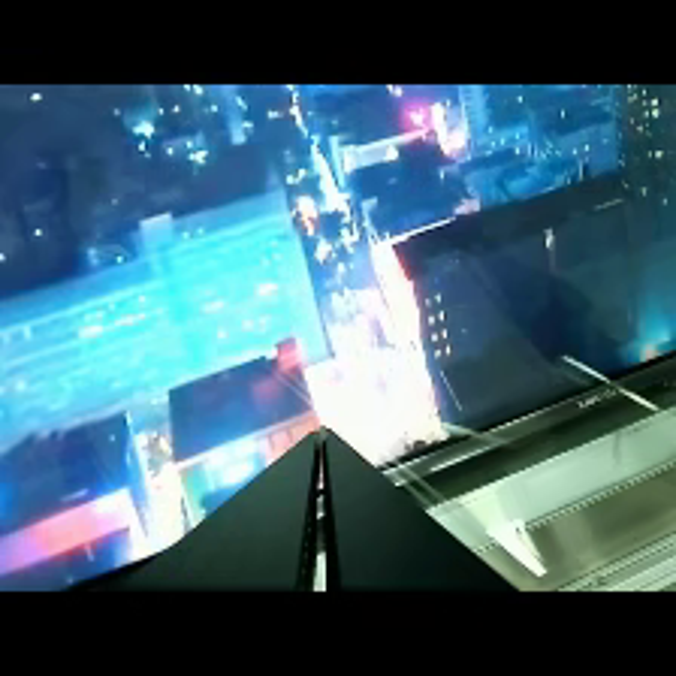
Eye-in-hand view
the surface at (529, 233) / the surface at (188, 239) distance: 20 cm.
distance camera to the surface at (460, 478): 44 cm.
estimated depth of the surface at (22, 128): 33 cm.
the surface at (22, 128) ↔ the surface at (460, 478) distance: 31 cm.
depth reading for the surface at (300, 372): 41 cm.
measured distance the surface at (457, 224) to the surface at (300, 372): 12 cm.
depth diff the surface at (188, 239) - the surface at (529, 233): -6 cm.
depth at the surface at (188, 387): 39 cm.
